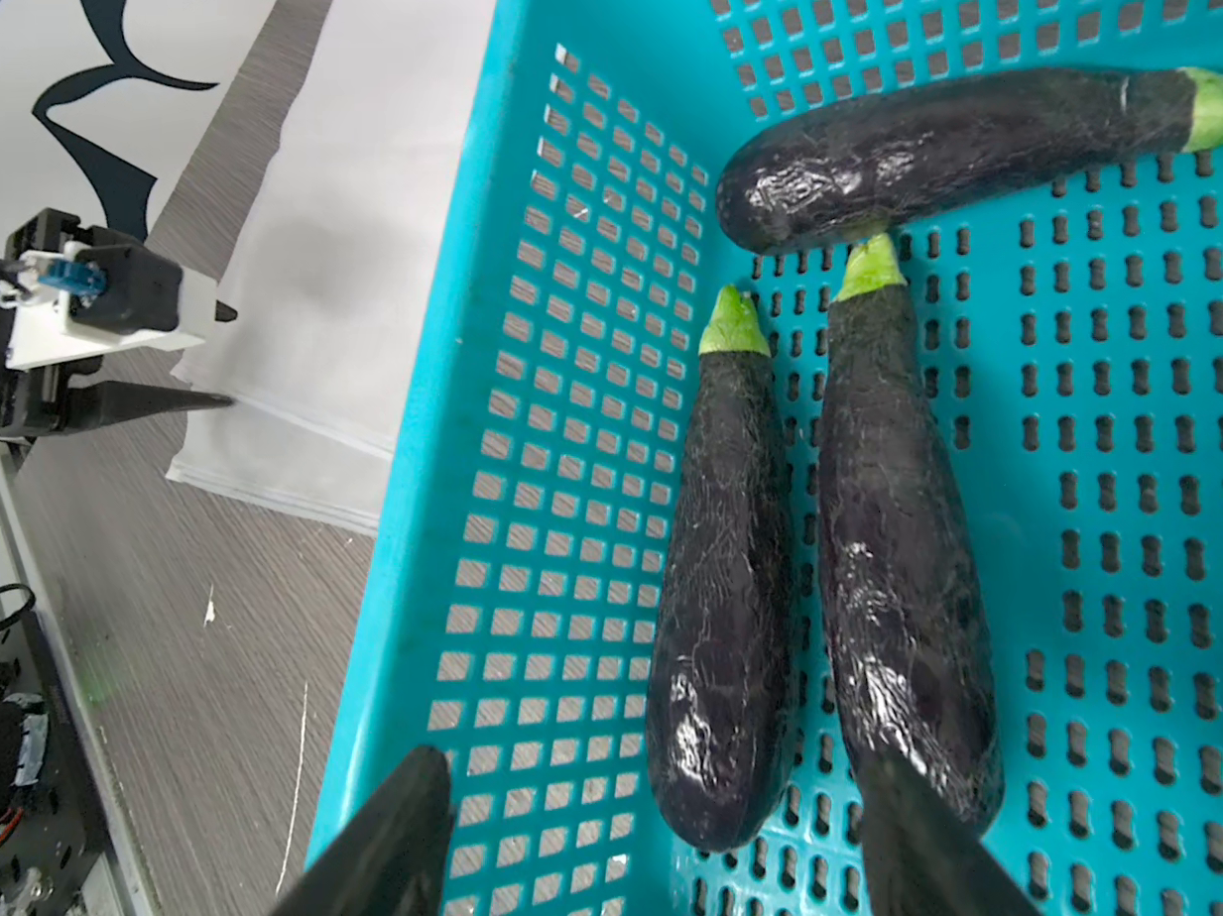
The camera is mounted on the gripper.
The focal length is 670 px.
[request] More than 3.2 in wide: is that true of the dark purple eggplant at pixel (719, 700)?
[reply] Nope.
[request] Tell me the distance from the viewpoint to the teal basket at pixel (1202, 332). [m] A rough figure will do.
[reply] In this image, the depth of the teal basket at pixel (1202, 332) is roughly 0.18 m.
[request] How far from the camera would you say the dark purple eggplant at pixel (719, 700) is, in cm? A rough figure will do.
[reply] The estimated depth of the dark purple eggplant at pixel (719, 700) from the camera is 18 cm.
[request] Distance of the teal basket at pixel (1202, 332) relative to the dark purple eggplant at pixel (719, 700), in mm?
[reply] A straight line from the dark purple eggplant at pixel (719, 700) to the teal basket at pixel (1202, 332) would be 160 mm long.
